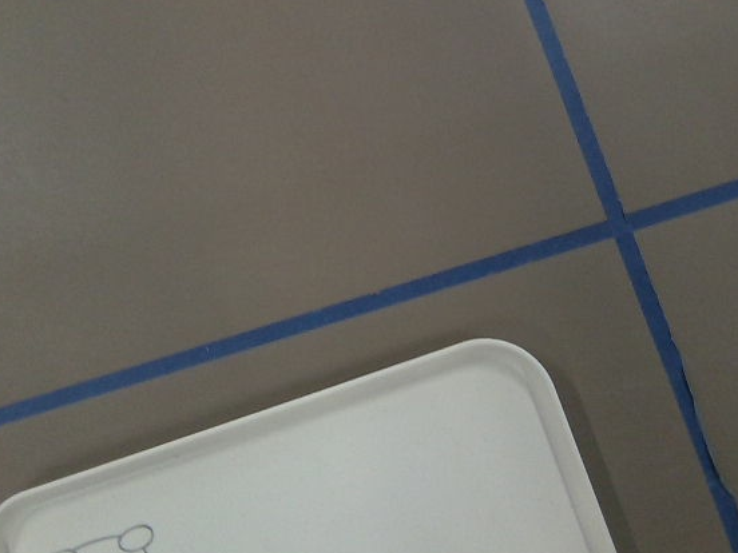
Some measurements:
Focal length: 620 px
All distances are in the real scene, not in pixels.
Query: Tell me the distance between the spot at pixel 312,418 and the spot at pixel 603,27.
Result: approx. 10.5in
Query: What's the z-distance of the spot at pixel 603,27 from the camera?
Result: approx. 13.4in
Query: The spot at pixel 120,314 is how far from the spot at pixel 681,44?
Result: approx. 13.5in
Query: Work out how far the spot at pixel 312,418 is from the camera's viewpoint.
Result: approx. 12.8in
